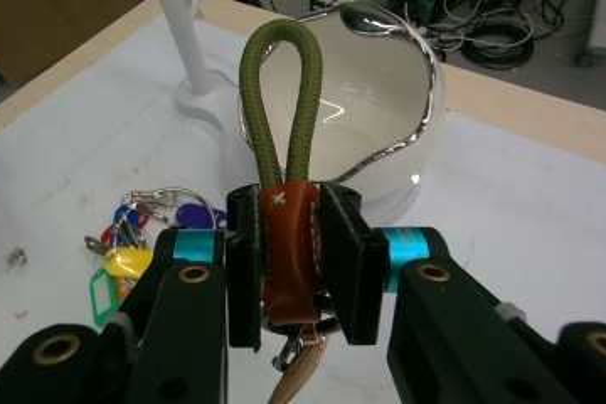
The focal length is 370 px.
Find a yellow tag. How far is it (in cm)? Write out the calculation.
Location: (127, 261)
Edge pixels: (126, 277), (129, 247)
Apparent span = √((129 − 126)² + (277 − 247)²) = 30 px
Physical span ≈ 2.2 cm
Depth = focal length × physical span ÷ apparent span = 370 × 2.2 ÷ 30 = 27.1 cm
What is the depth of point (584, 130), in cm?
30.6
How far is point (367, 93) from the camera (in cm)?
27.7
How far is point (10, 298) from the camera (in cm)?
29.6
